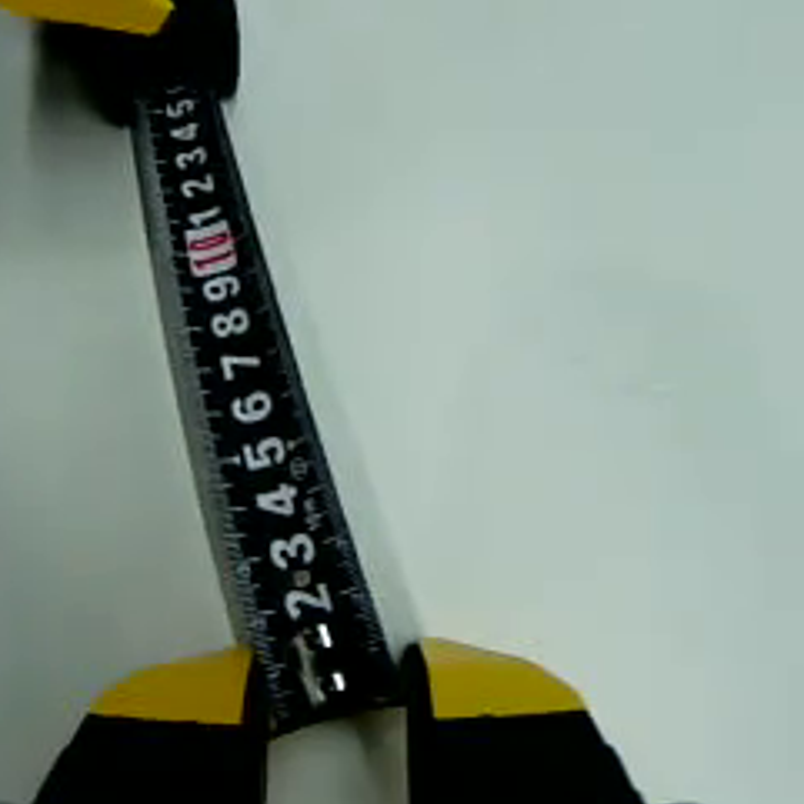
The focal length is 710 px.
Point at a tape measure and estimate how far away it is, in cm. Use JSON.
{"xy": [281, 538], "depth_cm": 12.4}
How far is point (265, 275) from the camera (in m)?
0.159
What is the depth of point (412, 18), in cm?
21.9
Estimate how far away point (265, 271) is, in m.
0.159
